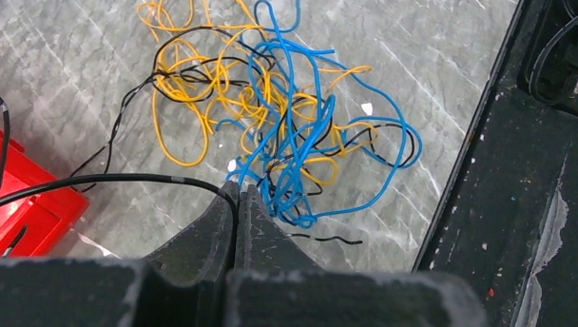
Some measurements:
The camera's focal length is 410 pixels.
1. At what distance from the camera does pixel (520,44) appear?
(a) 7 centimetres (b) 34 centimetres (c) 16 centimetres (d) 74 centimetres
b
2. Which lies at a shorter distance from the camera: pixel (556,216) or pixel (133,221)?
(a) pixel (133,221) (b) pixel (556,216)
a
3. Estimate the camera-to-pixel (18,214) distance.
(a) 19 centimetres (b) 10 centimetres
a
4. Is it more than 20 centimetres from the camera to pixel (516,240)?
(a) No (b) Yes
b
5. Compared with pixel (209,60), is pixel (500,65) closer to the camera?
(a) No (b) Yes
a
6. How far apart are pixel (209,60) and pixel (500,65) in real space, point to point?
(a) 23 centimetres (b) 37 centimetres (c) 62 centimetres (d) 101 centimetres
a
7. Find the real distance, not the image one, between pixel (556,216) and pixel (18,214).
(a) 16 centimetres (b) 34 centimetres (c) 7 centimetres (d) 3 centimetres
b
